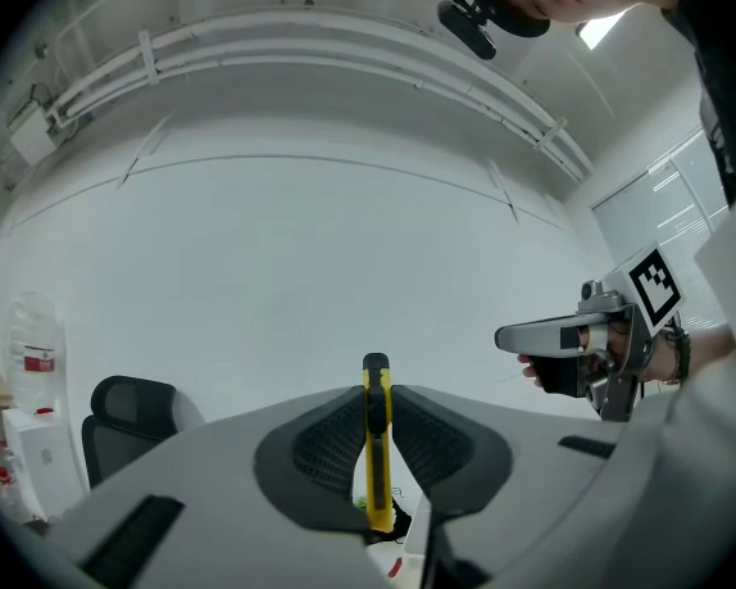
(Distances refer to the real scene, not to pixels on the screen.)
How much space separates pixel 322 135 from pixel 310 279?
0.911 meters

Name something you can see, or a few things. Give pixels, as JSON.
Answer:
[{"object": "knife", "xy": [376, 436]}]

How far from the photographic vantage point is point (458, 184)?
103.0 centimetres

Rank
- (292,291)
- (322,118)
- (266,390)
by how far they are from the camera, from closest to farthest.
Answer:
(266,390)
(292,291)
(322,118)

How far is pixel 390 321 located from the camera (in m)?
0.672

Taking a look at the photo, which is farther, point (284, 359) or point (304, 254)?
point (304, 254)

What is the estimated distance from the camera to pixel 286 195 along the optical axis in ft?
2.382

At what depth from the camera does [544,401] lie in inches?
28.53

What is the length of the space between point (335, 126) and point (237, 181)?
28.52 inches

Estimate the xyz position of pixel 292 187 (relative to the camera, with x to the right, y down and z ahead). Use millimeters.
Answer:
(-326, -458, 745)

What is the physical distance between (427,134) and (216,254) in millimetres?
1633

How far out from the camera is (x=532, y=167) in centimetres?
169.4

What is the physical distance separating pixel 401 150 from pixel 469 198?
0.520 meters

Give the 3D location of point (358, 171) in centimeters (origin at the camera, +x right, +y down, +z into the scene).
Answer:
(-5.2, -60.9, 86.0)

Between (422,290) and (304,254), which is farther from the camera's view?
(422,290)

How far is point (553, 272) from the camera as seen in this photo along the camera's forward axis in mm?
1064

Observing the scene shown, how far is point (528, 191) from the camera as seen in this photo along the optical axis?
1372 millimetres

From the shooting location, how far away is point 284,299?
607 mm
